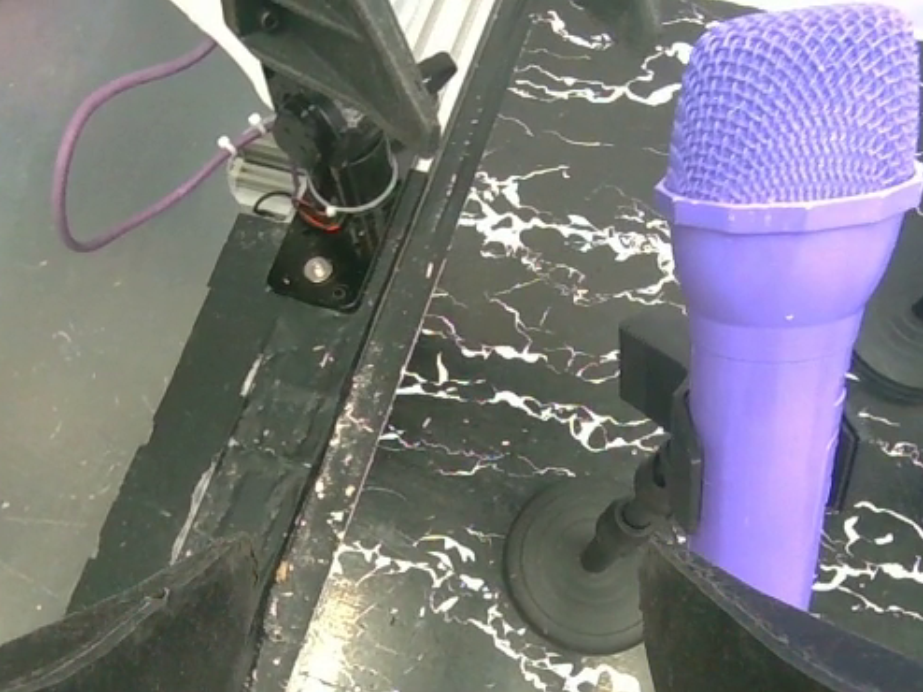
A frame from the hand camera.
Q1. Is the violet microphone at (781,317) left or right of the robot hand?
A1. right

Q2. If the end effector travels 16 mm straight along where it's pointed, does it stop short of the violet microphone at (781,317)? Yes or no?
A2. yes

